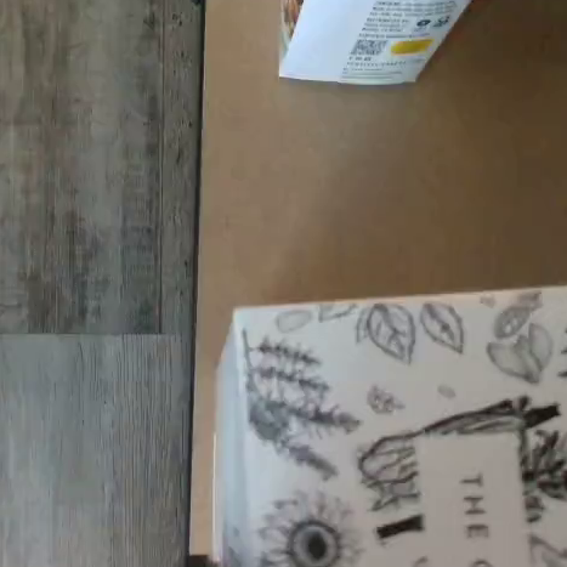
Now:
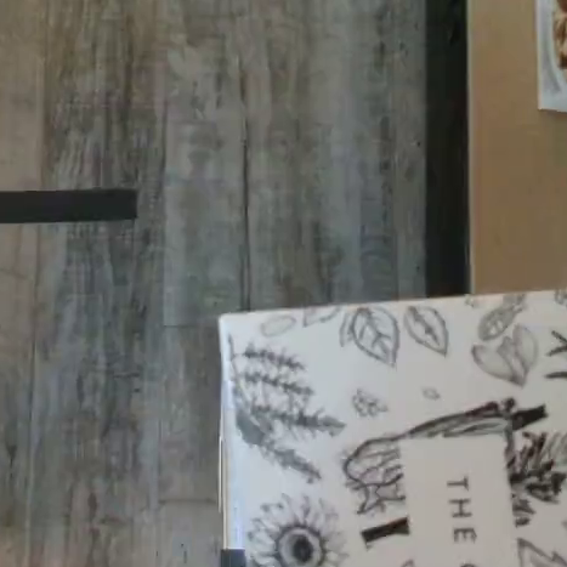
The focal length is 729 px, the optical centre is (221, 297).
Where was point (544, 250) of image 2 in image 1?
[280, 237]
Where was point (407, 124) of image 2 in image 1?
[178, 103]
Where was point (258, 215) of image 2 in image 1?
[3, 203]
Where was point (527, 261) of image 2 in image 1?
[261, 249]
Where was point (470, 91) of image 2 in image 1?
[203, 55]
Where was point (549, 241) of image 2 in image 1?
[286, 225]
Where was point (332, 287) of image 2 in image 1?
[86, 284]
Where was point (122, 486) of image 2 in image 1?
out of view
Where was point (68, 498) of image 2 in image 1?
out of view
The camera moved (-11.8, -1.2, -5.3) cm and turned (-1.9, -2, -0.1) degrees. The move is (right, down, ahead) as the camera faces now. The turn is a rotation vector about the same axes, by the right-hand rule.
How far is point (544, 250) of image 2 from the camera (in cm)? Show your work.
Match in image 1: (280, 237)
Lens distortion: small
With the camera's turn undone = (280, 237) rotated by (1.9, 2, 0.1) degrees = (306, 212)
Disparity in x = 306 - 544 = -238 px
Pixels from centre = 306 - 221 = 85 px
Depth = (focal length * move right - pixels from centre * move ahead) / disparity = (729 * (-11.8) - 85 * (-5.3)) / (-238) = (-8602.2 - (-450.5)) / (-238) = -8151.7 / (-238) = 34.3 cm
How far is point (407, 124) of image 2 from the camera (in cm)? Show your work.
Match in image 1: (178, 103)
Lens distortion: small
With the camera's turn undone = (178, 103) rotated by (1.9, 2, 0.1) degrees = (204, 77)
Disparity in x = 204 - 407 = -203 px
Pixels from centre = 204 - 221 = -17 px
Depth = (focal length * move right - pixels from centre * move ahead) / disparity = (729 * (-11.8) - (-17) * (-5.3)) / (-203) = (-8602.2 - 90.1) / (-203) = -8692.3 / (-203) = 42.8 cm
